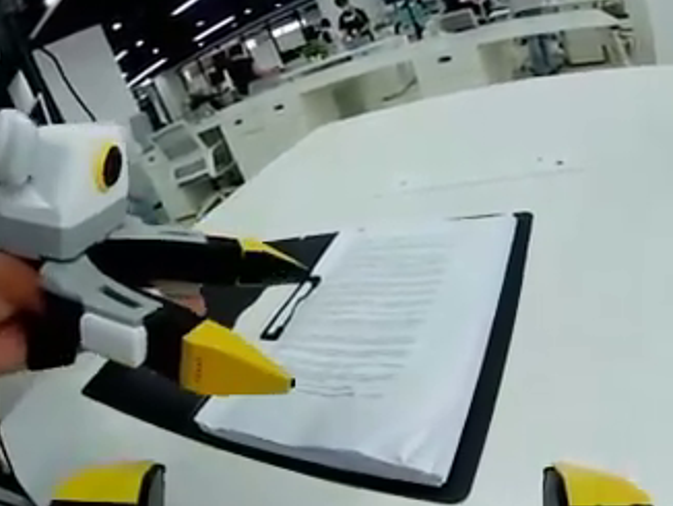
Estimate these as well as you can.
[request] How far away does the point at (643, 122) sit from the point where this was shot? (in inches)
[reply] 20.7 in
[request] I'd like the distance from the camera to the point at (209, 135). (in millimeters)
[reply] 3367 mm
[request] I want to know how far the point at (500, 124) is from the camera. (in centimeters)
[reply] 71.3 cm
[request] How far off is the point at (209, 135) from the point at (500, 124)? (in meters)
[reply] 3.052 m
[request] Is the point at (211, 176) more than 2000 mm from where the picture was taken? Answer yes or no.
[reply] Yes
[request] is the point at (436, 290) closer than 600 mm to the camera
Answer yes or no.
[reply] Yes
